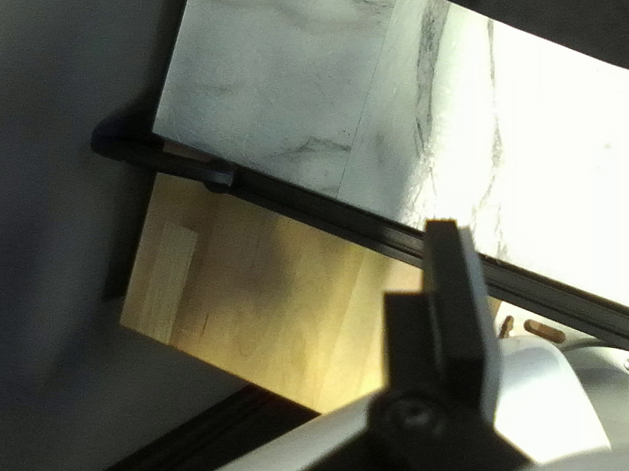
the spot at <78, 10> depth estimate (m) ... 0.576
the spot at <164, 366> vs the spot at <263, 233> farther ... spot at <164, 366>
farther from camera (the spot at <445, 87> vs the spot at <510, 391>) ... spot at <445, 87>
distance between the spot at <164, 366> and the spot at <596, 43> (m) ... 0.555
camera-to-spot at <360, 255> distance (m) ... 0.613
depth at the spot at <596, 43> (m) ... 0.534
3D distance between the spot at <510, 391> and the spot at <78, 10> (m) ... 0.419
